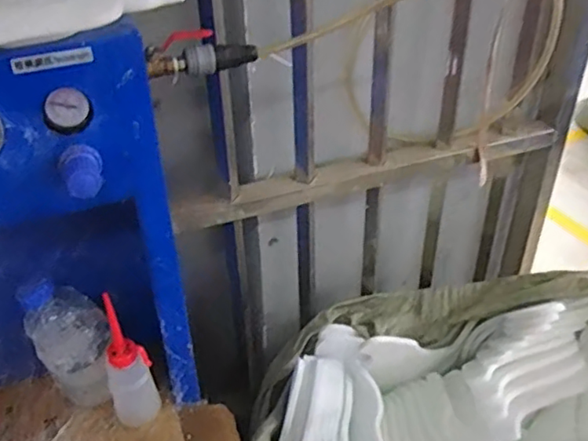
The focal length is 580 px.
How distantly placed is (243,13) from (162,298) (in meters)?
0.32

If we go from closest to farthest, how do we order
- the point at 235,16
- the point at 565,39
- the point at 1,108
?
the point at 1,108
the point at 235,16
the point at 565,39

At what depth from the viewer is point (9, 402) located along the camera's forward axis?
676mm

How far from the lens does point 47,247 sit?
0.62 meters

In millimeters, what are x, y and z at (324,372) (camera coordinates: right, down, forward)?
(36, 190, 745)

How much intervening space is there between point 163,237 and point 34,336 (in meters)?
0.20

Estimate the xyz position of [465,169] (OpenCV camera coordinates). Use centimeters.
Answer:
(25.2, -7.7, 89.5)

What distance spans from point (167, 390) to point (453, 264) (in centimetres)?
51.9

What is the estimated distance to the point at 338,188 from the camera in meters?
0.74

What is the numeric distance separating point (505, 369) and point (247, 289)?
13.03 inches

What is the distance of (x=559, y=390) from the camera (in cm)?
68.9

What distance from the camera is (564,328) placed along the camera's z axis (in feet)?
2.46

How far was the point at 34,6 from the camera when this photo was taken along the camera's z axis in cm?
46.8

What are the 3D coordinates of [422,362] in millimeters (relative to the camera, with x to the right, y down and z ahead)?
(163, 182, 782)

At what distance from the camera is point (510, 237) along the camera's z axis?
95.9cm

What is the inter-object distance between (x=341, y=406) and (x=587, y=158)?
1813 mm

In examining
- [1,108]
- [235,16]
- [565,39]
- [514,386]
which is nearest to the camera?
[1,108]

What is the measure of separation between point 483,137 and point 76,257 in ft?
1.75

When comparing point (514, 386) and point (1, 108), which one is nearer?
point (1, 108)

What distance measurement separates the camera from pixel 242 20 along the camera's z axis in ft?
2.07

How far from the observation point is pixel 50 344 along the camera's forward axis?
0.60 metres

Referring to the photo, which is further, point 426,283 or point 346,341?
point 426,283

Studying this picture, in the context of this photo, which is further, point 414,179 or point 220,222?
point 414,179
